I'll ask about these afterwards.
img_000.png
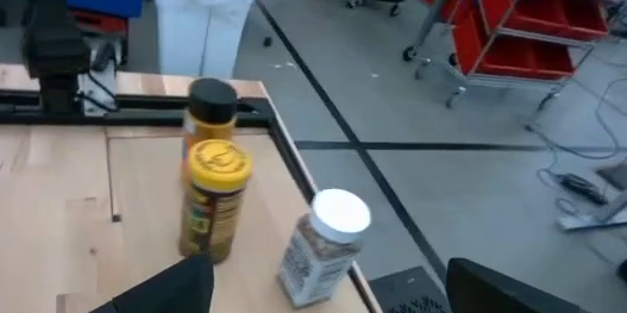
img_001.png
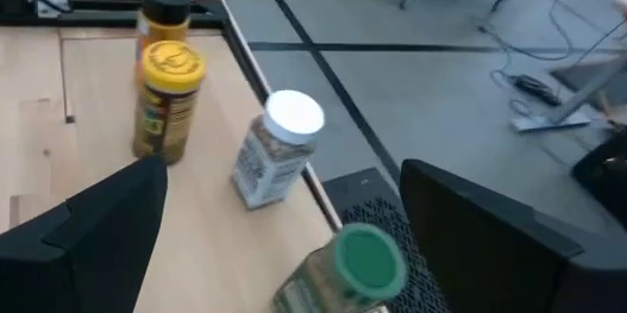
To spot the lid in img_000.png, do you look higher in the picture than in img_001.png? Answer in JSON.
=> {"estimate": "no"}
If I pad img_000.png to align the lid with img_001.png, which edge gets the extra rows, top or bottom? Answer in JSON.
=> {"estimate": "bottom"}
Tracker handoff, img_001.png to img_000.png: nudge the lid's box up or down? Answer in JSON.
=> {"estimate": "down"}
